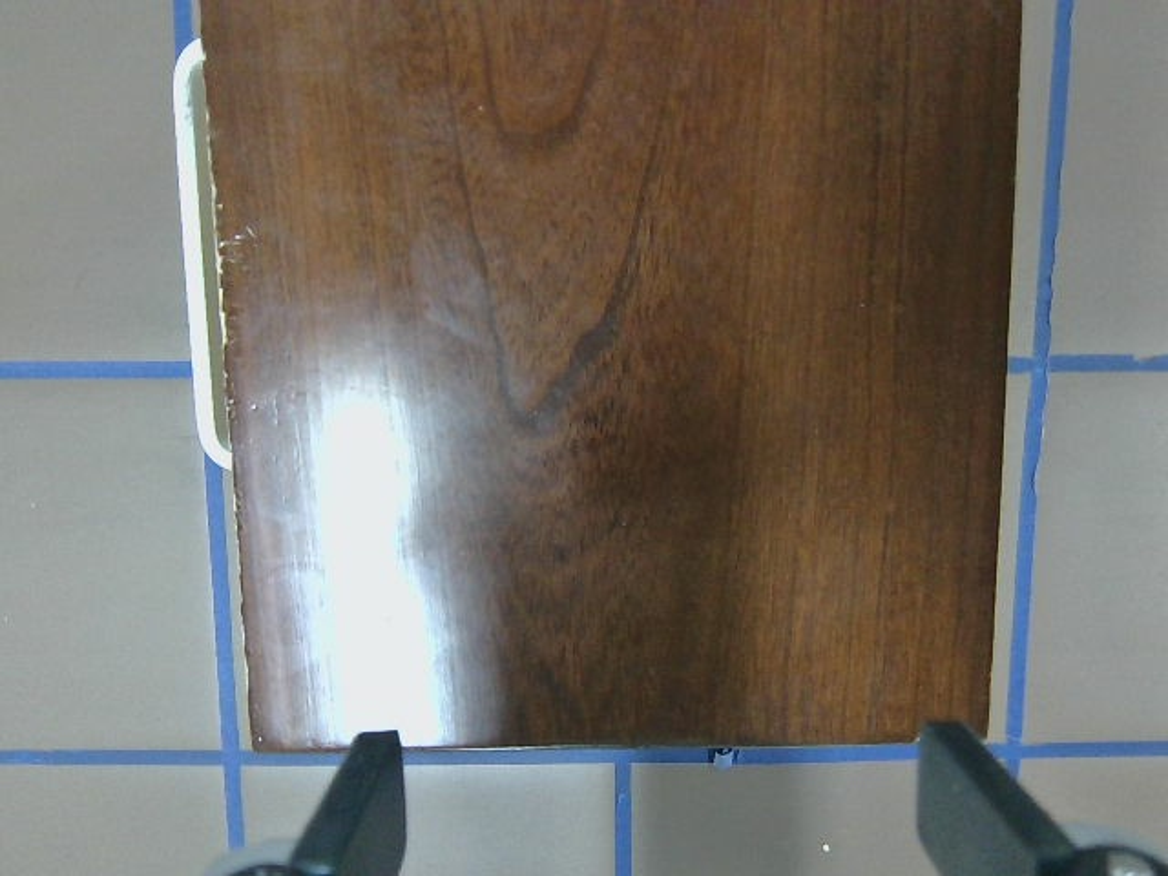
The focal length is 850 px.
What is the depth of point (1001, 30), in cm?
26.3
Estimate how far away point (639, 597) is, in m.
0.288
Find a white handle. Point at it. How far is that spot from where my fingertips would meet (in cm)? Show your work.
Where the fingertips would meet: pixel (654, 745), depth ~ 16.0 cm
White handle: pixel (188, 110), depth ~ 31.9 cm
Forward = object depth - fingertip depth = 31.9 - 16.0 = 15.9 cm
Right of the fingertips ~ -16.4 cm
Down from the fingertips ~ -18.3 cm
Total distance = sqrt(forward**2 + right**2 + down**2) = sqrt(15.9**2 + (-16.4)**2 + (-18.3)**2) = 29.3 cm
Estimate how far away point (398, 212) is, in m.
0.272
